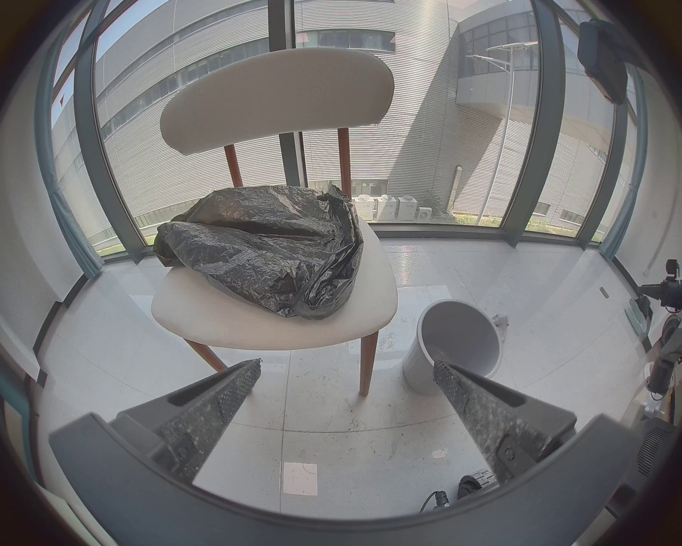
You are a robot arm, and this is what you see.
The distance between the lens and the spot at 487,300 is 73 centimetres.
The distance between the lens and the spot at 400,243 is 106 centimetres.
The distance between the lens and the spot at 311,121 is 32 centimetres.
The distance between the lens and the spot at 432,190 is 99 centimetres.
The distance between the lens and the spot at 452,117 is 70 centimetres.
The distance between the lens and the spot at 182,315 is 20 centimetres.
